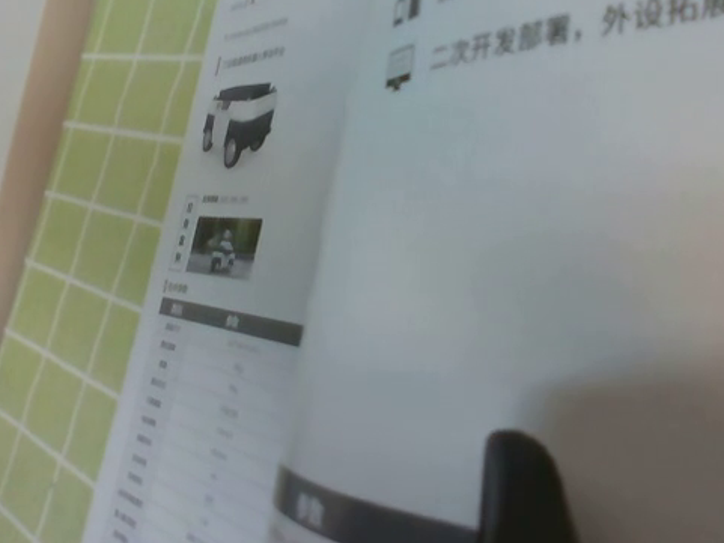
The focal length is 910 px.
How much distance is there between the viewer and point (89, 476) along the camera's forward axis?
38.4cm

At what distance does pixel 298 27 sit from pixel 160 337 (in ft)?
0.440

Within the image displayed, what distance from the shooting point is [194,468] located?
0.333 metres

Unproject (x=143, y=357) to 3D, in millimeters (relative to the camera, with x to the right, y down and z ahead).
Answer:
(-89, 35, 373)

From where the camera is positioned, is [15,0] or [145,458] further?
[15,0]

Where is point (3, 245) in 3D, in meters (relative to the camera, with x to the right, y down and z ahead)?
(-0.193, -0.014, 0.492)

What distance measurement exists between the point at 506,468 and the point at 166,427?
0.266 m

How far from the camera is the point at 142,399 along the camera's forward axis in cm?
36.8

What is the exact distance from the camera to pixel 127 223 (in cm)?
40.2

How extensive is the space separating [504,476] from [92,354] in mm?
330

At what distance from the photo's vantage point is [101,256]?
1.356 feet

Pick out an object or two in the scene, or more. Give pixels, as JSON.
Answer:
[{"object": "raised page", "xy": [584, 224]}]

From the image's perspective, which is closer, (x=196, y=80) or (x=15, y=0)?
(x=196, y=80)

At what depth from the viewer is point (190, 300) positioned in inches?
13.96

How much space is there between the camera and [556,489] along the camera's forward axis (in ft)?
0.331

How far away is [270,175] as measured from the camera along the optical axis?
329mm

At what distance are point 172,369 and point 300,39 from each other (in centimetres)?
13.5
